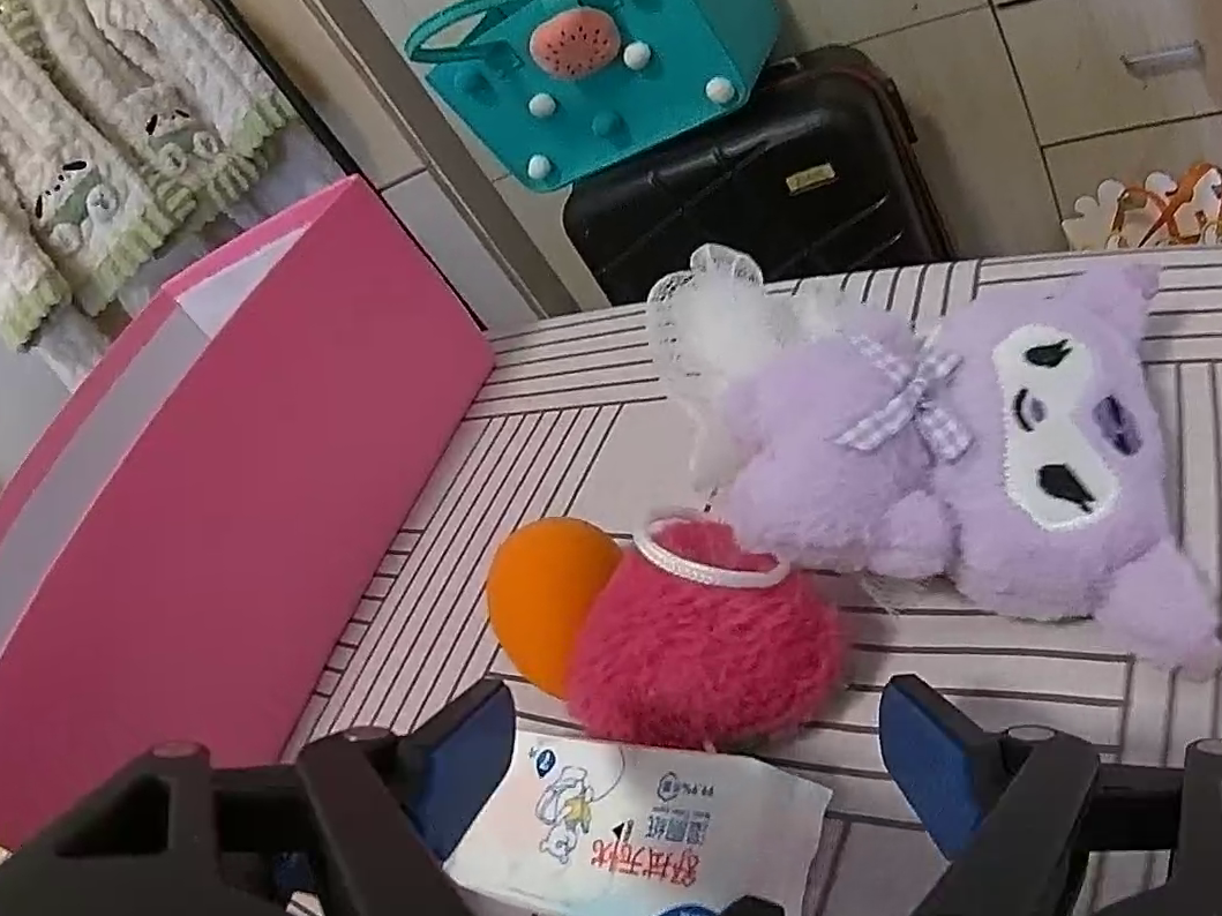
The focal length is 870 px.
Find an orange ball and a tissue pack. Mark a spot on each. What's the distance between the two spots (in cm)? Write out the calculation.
Orange ball: at (547, 593), depth ≈ 21.8 cm
Tissue pack: at (647, 846), depth ≈ 17.0 cm
Gap across the image ≈ 5.6 cm
Depth gap = 21.8 - 17.0 = 4.8 cm
Distance = √(gap across the image² + depth gap²) = √(5.6² + 4.8²) = 7.4 cm
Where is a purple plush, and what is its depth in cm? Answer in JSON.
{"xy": [981, 456], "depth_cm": 17.1}
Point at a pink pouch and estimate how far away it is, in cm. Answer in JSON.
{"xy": [704, 640], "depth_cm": 18.7}
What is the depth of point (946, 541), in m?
0.17
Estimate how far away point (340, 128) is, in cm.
122.4
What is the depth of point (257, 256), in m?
0.38
